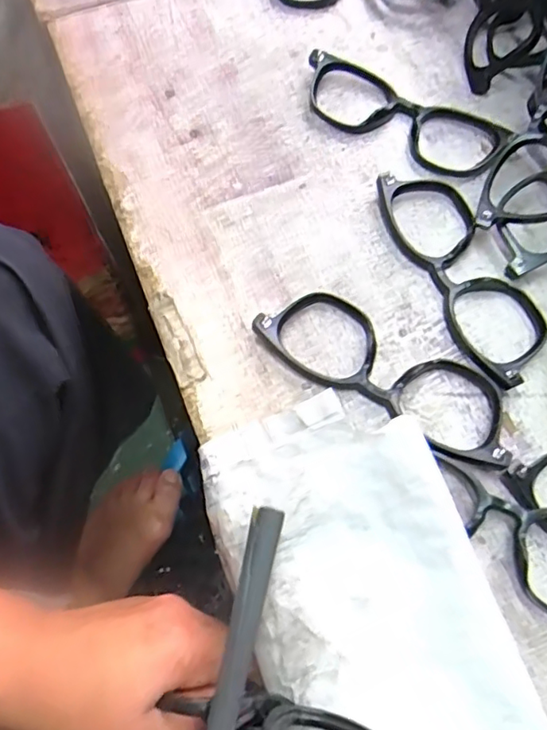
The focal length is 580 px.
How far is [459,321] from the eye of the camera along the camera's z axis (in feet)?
1.042

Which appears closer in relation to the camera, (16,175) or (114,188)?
(114,188)

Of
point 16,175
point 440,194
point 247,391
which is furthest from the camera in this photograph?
point 16,175

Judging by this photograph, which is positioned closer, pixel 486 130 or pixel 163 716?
pixel 163 716

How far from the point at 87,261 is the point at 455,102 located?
0.597 meters

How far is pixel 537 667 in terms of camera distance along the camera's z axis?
257mm

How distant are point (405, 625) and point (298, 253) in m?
0.200

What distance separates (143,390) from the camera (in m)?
0.451

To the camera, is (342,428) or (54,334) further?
(54,334)

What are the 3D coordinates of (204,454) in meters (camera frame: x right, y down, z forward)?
(-0.034, 0.045, 0.292)

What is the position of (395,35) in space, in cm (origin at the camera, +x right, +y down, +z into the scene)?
(8.4, -22.6, 40.1)

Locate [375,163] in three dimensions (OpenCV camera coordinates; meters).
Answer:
(0.063, -0.124, 0.358)

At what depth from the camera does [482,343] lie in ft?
1.030

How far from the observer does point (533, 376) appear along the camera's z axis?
0.306 m

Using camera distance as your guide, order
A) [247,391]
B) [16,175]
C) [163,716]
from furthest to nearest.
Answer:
[16,175] > [247,391] > [163,716]

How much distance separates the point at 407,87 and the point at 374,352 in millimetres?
196

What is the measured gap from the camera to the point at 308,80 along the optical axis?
1.252 feet

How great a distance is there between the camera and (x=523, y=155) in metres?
0.360

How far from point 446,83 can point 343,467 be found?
27.2 centimetres

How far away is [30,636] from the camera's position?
0.258 metres

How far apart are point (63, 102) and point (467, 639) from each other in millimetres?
625

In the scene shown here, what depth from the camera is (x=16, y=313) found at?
303 mm

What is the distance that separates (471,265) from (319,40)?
19.5cm
